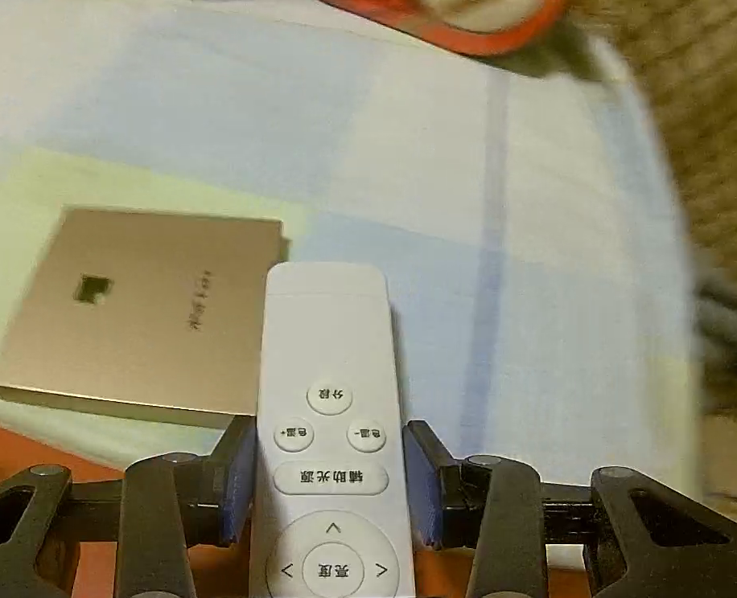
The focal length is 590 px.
the point at column 312, row 492 camera depth: 12.6 centimeters
the point at column 273, row 332 or the point at column 686, row 304 farther away: The point at column 686, row 304
dist the point at column 312, row 492 to the point at column 273, row 332: 4.6 centimeters
nearer to lens (the point at column 339, row 591 / the point at column 301, row 25): The point at column 339, row 591
the point at column 323, row 549 depth from viewpoint: 11.7 centimeters
camera range to the point at column 215, row 555: 13.0 centimeters
estimated 3D distance, the point at column 323, row 549 to the point at column 686, row 304: 21.9 centimeters
